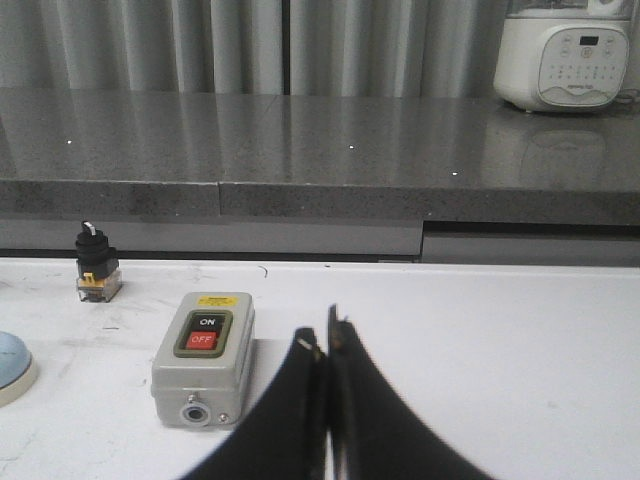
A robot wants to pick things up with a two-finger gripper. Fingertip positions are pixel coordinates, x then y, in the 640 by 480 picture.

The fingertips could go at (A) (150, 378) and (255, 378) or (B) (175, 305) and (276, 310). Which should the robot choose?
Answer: A

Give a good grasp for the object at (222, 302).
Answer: [[143, 369], [267, 361]]

